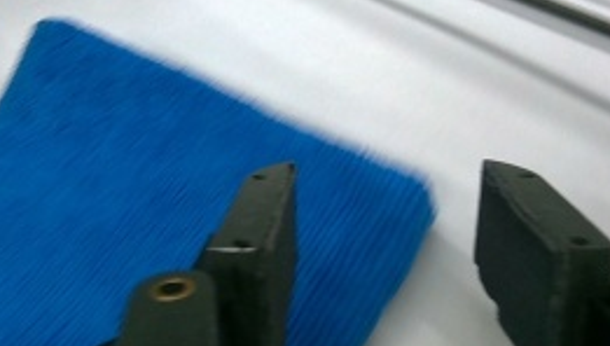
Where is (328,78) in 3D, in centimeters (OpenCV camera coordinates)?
(0.8, -3.3, 17.6)

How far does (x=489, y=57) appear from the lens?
6.40 inches

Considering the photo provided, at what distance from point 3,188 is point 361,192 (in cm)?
12.7

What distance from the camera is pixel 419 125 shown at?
155 mm

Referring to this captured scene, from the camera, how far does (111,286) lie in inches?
5.66

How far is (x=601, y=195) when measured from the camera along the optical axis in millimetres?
128

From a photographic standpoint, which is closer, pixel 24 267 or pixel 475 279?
pixel 475 279

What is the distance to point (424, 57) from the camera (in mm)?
170

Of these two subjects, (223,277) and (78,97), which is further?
(78,97)

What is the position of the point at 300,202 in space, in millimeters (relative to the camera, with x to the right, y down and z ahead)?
(-1, 8, 136)

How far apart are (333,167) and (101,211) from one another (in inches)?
3.06

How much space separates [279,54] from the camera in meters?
0.19

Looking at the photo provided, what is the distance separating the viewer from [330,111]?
0.17 meters

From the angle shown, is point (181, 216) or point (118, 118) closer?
point (181, 216)

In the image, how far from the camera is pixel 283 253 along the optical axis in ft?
0.28

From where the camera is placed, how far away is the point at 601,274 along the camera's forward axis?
0.219 feet

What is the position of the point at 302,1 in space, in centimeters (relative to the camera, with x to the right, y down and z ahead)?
(-0.1, -6.8, 20.2)

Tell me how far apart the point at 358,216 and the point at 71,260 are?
92mm

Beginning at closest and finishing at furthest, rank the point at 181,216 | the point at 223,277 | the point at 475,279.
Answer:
1. the point at 223,277
2. the point at 475,279
3. the point at 181,216

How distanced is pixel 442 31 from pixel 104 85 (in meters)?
0.12

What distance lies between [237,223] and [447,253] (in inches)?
2.68

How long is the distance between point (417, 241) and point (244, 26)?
0.399ft

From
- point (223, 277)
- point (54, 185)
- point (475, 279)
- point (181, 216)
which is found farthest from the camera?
point (54, 185)
